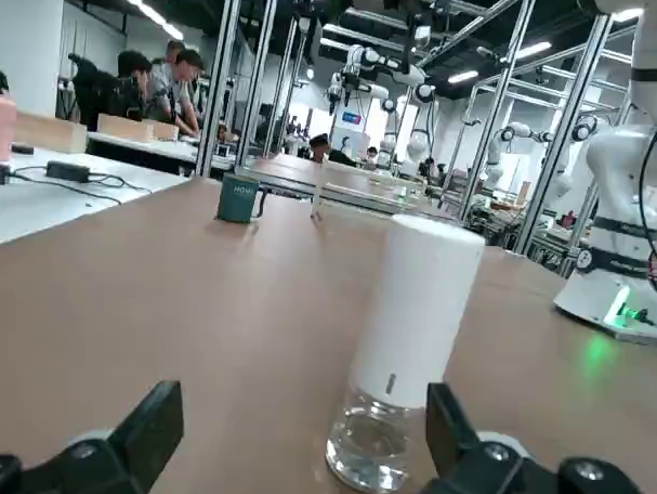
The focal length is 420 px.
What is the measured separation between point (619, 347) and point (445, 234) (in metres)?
0.703

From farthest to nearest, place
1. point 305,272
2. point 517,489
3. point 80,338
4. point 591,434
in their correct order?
point 305,272, point 591,434, point 80,338, point 517,489

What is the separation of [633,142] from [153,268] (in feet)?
2.811

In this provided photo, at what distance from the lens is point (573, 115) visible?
152.3 cm

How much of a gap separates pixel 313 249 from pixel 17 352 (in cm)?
59.6

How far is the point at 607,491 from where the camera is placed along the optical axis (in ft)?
0.271

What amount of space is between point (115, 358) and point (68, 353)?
37mm

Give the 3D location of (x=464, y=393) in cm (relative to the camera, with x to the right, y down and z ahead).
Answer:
(14.7, 15.9, 45.0)

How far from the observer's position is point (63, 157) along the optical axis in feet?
4.111

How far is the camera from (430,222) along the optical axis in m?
0.270

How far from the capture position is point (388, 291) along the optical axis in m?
0.254

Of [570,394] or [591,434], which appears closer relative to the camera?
[591,434]

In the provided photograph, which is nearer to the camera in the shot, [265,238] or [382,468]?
[382,468]

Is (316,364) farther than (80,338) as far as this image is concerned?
Yes

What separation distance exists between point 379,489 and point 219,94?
4.360ft

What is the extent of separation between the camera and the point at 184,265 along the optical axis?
0.618 meters

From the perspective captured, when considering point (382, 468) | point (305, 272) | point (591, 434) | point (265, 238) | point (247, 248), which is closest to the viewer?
point (382, 468)

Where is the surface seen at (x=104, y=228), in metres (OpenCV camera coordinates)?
(-0.377, -0.032, 0.704)

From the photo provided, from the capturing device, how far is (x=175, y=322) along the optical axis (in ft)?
1.477

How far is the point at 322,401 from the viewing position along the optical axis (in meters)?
0.375

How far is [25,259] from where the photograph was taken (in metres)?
0.510

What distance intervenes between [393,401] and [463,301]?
3.00 inches

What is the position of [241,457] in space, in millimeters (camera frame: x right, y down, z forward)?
(-60, 146, 288)
